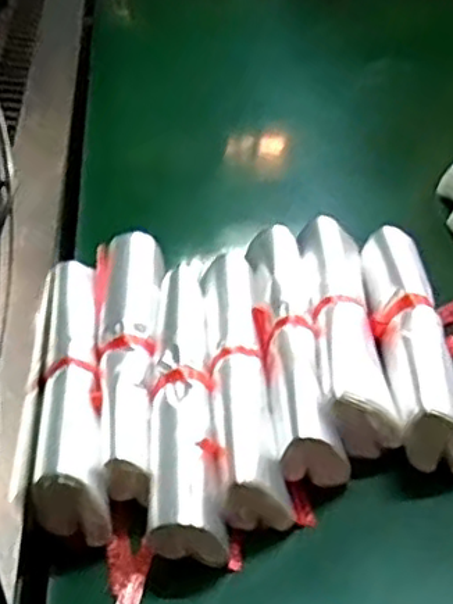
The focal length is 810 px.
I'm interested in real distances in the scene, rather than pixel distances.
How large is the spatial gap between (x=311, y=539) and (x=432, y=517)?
0.08 m

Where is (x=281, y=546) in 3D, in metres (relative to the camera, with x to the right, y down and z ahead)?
(0.033, 0.150, 0.480)

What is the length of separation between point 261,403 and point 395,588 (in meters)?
0.14

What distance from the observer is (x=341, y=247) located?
25.34 inches

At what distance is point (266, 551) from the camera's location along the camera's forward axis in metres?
0.48

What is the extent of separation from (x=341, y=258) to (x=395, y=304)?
0.246 ft

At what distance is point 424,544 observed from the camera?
489 millimetres

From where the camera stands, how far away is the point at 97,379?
1.661 feet

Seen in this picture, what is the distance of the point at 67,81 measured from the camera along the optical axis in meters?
0.82

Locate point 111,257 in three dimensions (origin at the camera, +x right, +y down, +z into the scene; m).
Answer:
(-0.081, -0.030, 0.581)

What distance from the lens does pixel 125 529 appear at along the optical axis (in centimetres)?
47.7

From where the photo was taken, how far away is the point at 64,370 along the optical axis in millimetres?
497

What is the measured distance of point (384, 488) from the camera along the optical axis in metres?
0.52

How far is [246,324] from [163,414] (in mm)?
94

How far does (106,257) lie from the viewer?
0.58 meters

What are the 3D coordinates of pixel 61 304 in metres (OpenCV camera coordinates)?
(-0.110, 0.003, 0.551)
